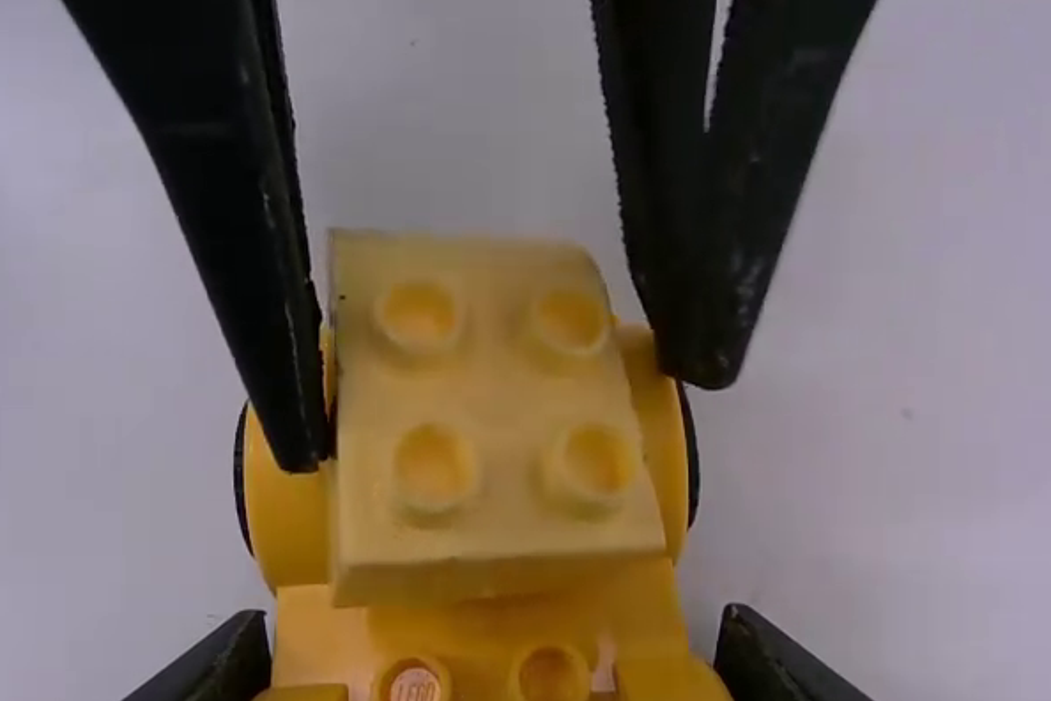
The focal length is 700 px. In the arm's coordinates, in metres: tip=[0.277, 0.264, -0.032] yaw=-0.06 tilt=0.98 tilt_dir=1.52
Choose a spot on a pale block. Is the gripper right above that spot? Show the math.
Pale block: at (475, 395)
Spot straight below the gripper: (497, 648)
Gap right in the image ≈ -0.002 m
Gap up in the image ≈ 0.019 m
Image right, in the arm's axes = (cos(yaw), sin(yaw)) = (cos(-0.06), sin(-0.06)) = (0.998, -0.060)
Image up, in the arm's axes = (-sin(yaw), cos(yaw)) = (0.060, 0.998)
Move = gap right * image right + gap up * image up = -0.002 * (0.998, -0.060) + 0.019 * (0.060, 0.998) = (-0.001, 0.019) m
New position = tip + move = (0.277, 0.264) + (-0.001, 0.019) = (0.276, 0.283) m
Distance to move = sqrt((-0.001)^2 + 0.019^2) = 0.019 m
Lined up (within 0.02 m)? 0.019 < 0.02, so yes
